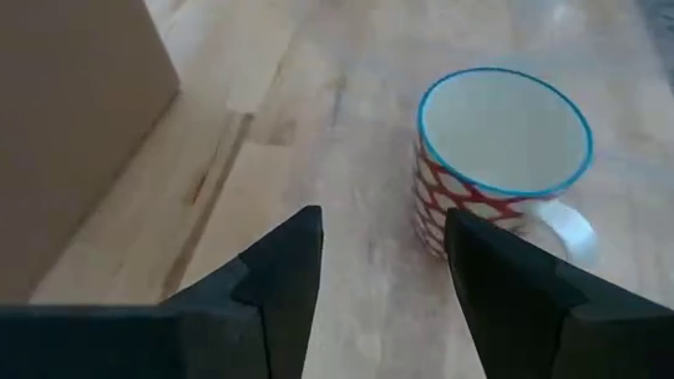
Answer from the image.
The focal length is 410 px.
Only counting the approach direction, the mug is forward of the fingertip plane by 9.9 cm.
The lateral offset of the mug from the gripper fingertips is 6.7 cm right.
